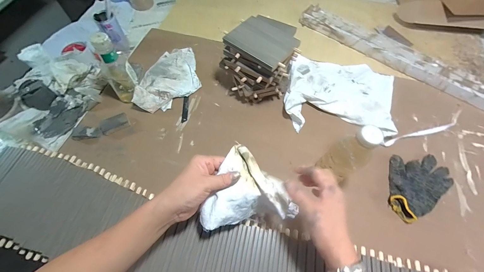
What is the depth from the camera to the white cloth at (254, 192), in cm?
35.7
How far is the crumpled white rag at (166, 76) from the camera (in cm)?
69.2
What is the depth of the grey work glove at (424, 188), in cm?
54.3
